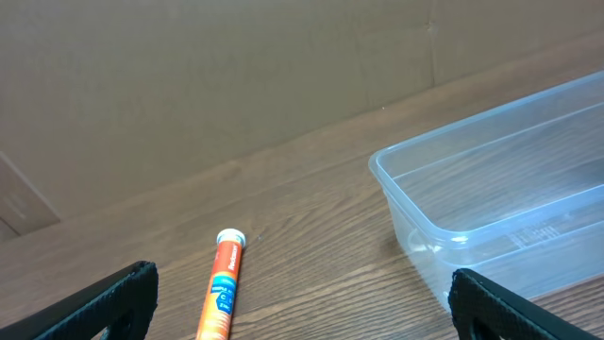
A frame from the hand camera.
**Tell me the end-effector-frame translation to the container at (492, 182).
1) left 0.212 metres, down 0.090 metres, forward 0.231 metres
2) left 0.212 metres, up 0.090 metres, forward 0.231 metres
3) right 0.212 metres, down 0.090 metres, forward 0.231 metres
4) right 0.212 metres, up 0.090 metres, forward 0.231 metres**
3) right 0.212 metres, down 0.090 metres, forward 0.231 metres

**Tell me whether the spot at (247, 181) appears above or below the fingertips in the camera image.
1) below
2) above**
2) above

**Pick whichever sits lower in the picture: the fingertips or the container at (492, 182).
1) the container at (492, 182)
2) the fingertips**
2) the fingertips

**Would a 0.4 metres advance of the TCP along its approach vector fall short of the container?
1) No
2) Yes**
1) No

